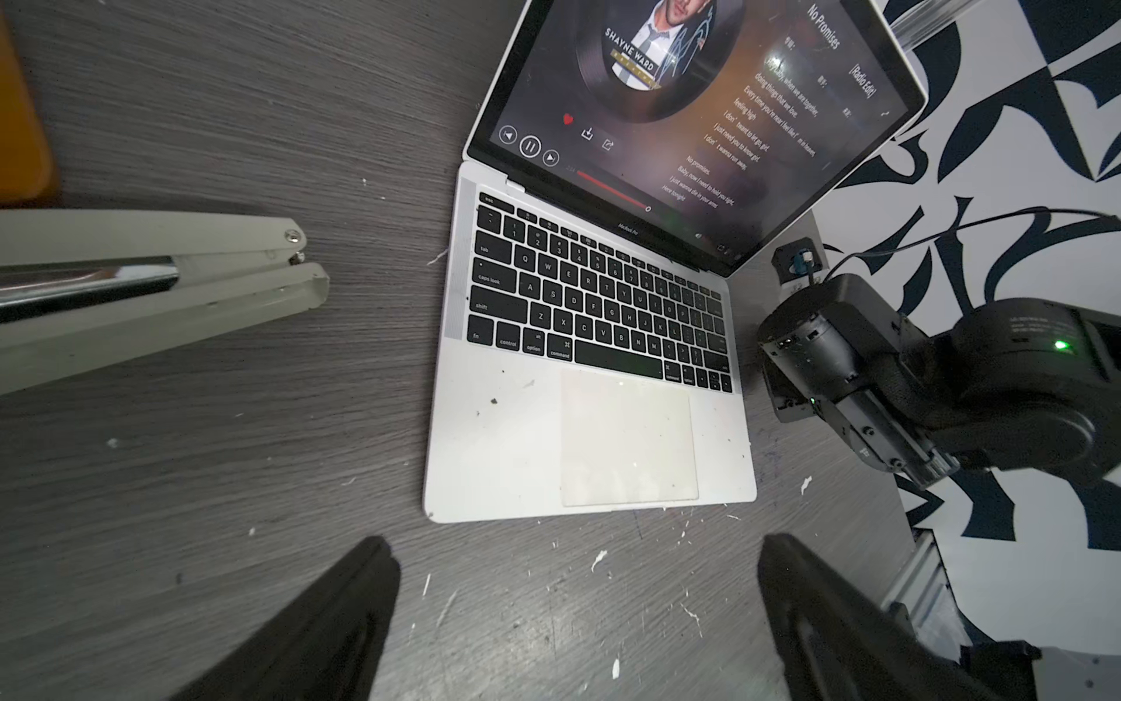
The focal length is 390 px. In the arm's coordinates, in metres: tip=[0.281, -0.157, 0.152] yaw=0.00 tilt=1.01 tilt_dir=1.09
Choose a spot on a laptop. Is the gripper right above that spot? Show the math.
Laptop: pixel (671, 122)
Going straight down, the gripper lands at: (412, 530)
Gap right in the image ≈ 0.113 m
Gap up in the image ≈ 0.240 m
Image right, in the arm's axes = (cos(yaw), sin(yaw)) = (cos(0.00), sin(0.00)) = (1.000, 0.000)
Image up, in the arm's axes = (-sin(yaw), cos(yaw)) = (0.000, 1.000)
Move = gap right · image right + gap up · image up = 0.113 · (1.000, 0.000) + 0.240 · (0.000, 1.000) = (0.113, 0.240) m
Target = tip + move = (0.281, -0.157) + (0.113, 0.240) = (0.394, 0.083) m
Distance to move = √(0.113² + 0.240²) = 0.265 m
Lined up (within 0.02 m)? 0.265 ≥ 0.02, so no
